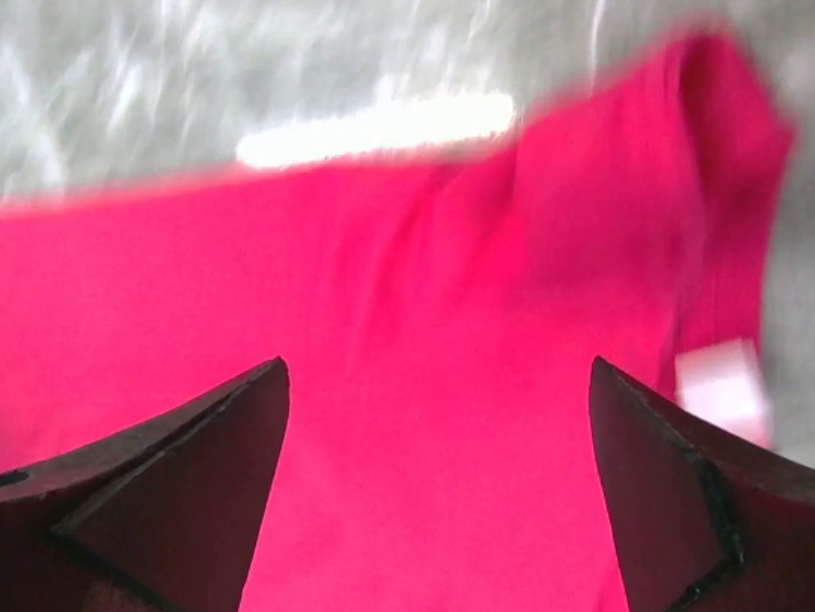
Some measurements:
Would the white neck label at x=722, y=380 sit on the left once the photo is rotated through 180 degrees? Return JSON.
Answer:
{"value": "yes"}
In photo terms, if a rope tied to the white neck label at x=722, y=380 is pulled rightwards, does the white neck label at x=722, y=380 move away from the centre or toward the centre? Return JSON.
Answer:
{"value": "away from the centre"}
